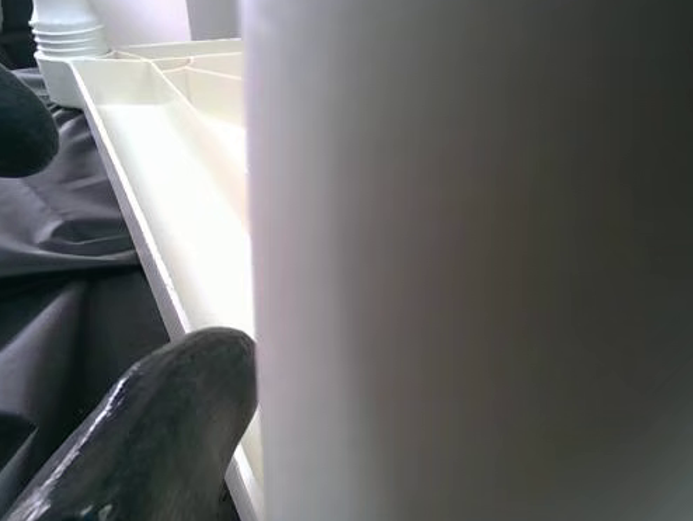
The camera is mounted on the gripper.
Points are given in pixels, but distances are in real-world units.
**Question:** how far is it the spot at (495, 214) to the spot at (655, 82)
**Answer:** 2.0 cm.

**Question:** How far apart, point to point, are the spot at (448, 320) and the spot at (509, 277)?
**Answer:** 0.9 cm.

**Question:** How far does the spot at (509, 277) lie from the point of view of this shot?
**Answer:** 6.0 cm.

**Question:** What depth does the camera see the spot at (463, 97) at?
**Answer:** 6.1 cm.

